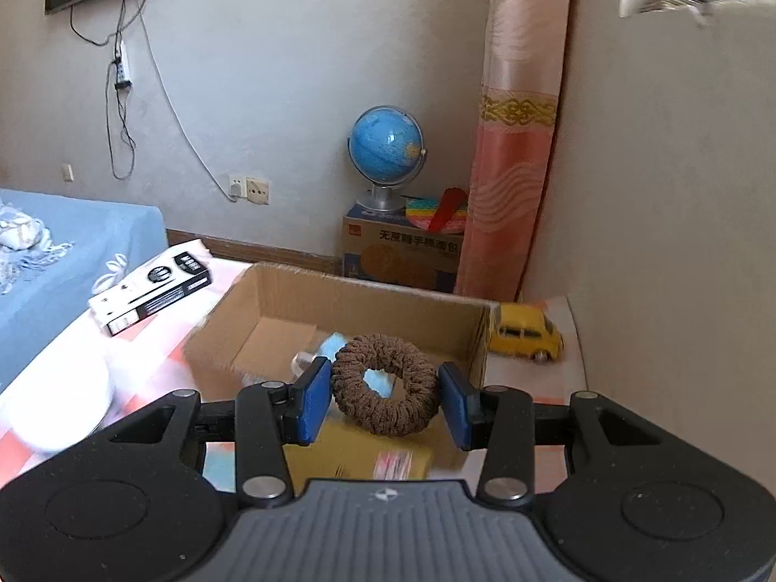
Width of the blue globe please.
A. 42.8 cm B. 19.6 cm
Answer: B
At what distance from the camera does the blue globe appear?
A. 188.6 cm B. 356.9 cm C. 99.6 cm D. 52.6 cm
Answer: C
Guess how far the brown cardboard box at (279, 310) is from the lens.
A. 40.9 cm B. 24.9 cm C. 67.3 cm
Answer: A
